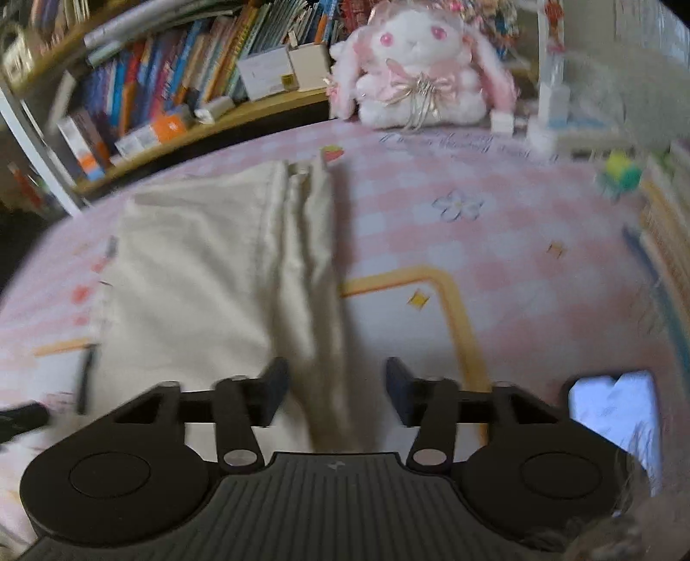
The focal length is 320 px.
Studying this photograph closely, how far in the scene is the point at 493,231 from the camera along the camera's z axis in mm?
234

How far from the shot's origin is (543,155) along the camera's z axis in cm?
28.2

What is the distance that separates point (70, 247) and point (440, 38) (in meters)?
0.626

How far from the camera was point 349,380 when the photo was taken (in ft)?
0.618

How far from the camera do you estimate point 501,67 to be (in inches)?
10.82

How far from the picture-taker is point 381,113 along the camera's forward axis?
0.338 meters

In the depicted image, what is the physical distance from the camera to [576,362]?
0.511ft

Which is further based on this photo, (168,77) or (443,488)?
(168,77)

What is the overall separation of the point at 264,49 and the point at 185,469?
0.547 meters

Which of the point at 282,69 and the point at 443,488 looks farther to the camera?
the point at 282,69

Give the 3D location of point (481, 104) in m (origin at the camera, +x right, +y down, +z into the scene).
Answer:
(0.171, -0.217, 0.306)

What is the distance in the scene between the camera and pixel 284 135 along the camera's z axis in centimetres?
42.0

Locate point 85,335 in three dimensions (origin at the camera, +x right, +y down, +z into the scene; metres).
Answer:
(-0.266, 0.050, 0.263)

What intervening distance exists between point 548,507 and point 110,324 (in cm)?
34.5

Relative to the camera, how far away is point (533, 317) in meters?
0.183

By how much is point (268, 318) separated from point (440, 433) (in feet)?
0.548

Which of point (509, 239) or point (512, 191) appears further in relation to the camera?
point (512, 191)

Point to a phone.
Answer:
[616,410]
